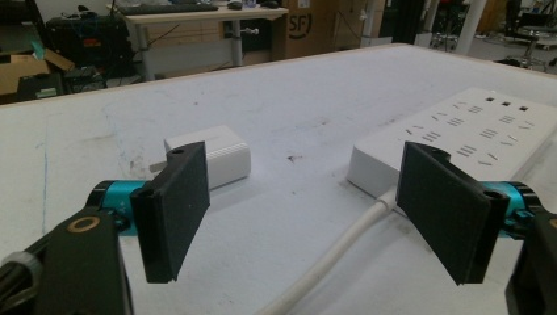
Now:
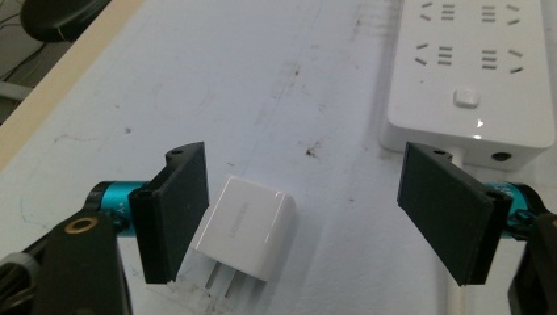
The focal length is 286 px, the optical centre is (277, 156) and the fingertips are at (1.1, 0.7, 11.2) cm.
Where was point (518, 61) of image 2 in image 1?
[491, 160]
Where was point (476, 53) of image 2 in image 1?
[458, 144]
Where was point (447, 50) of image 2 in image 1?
[436, 135]
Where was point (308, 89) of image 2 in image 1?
[322, 133]
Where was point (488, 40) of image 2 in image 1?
[475, 143]
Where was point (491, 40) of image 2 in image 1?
[478, 144]
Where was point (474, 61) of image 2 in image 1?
[453, 147]
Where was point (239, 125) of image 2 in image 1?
[260, 128]
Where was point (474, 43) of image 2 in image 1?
[462, 140]
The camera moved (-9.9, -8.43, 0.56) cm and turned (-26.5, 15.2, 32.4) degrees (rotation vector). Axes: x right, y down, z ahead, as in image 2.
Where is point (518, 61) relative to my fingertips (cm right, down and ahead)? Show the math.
Match in image 1: (491, 160)
Lens distortion: small
With the camera's turn undone = (491, 160) rotated by (26.5, -15.2, -32.4) degrees = (352, -71)
Parallax in x = 352 − 518 = -166 px
Pixels from centre = 352 − 277 = 75 px
Depth = (focal length × move right − pixels from centre × move ahead) ÷ parallax = (286 × (-9.9) − 75 × 0.56) ÷ (-166) = (-2831.4 − 42) ÷ (-166) = -2873.4 ÷ (-166) = 17.3 cm
Right of the camera ≈ 14.8 cm
Down from the camera ≈ -5.9 cm
From the fingertips = (right, down, depth) − fingertips = (14.8, -5.9, 17.3) − (1.1, 0.7, 11.2) = (13.7, -6.6, 6.1) cm
Between the fingers? no
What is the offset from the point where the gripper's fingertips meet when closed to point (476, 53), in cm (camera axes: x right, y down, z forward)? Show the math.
Match in image 1: (458, 144)
Lens distortion: small
With the camera's turn undone = (458, 144) rotated by (26.5, -15.2, -32.4) degrees = (318, -74)
Parallax in x = 318 − 476 = -158 px
Pixels from centre = 318 − 277 = 41 px
Depth = (focal length × move right − pixels from centre × move ahead) ÷ parallax = (286 × (-9.9) − 41 × 0.56) ÷ (-158) = (-2831.4 − 22.96) ÷ (-158) = -2854.36 ÷ (-158) = 18.1 cm
Right of the camera ≈ 12.8 cm
Down from the camera ≈ -6.6 cm
From the fingertips = (right, down, depth) − fingertips = (12.8, -6.6, 18.1) − (1.1, 0.7, 11.2) = (11.7, -7.3, 6.9) cm
Between the fingers? no
